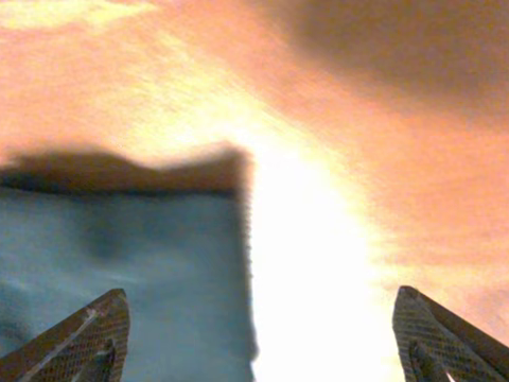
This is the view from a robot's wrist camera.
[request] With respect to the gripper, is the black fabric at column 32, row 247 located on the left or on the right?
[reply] left
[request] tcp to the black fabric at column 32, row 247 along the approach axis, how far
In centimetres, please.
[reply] approximately 11.6 centimetres
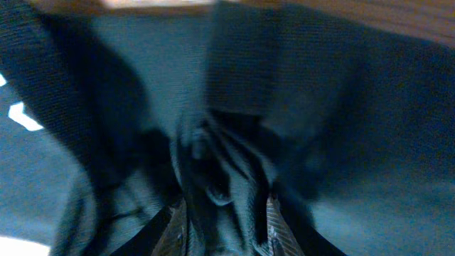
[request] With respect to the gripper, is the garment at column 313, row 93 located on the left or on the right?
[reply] right
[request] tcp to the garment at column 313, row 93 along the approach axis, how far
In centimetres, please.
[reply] approximately 2.8 centimetres
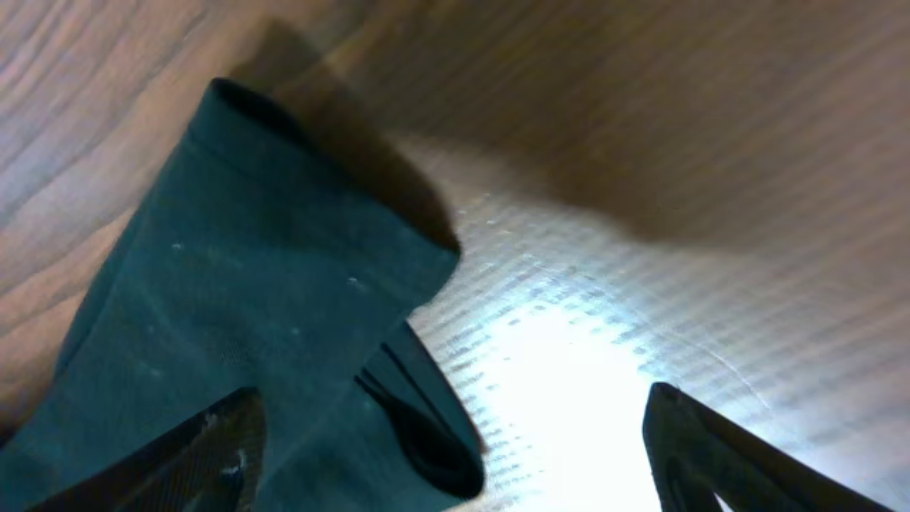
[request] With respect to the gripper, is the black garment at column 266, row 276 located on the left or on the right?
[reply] left
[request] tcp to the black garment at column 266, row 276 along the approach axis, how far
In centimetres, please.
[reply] approximately 5.9 centimetres
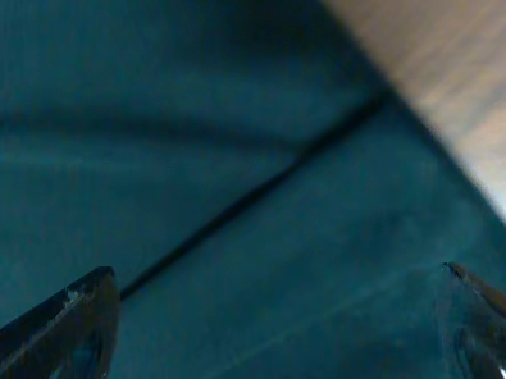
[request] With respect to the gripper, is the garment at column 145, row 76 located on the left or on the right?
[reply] left
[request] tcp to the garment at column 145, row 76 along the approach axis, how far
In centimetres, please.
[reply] approximately 12.4 centimetres
